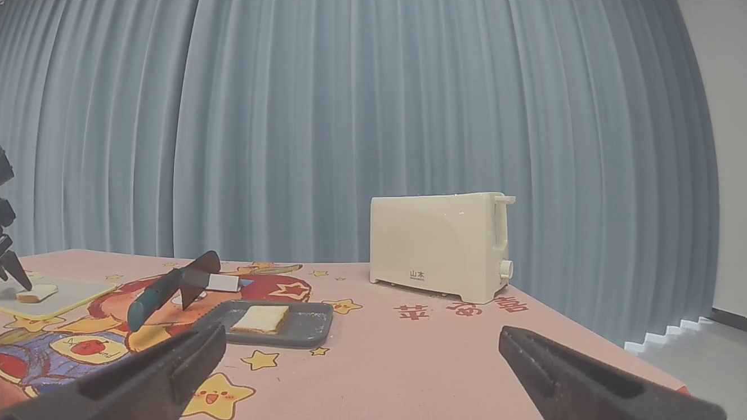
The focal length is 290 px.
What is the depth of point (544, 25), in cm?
125.9
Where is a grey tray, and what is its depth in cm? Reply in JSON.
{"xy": [306, 325], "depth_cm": 33.2}
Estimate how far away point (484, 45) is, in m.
1.246
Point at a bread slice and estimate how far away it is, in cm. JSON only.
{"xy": [261, 319], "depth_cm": 32.5}
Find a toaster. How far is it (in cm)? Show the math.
Pixel: (445, 244)
Edge pixels: (441, 292), (442, 195)
Apparent span = sqrt((442 - 441)**2 + (292 - 195)**2) = 97 px
Physical span ~ 15.0 cm
Distance = focal length * physical span / apparent span = 290 * 15.0 / 97 = 44.8 cm
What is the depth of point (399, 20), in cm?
124.5
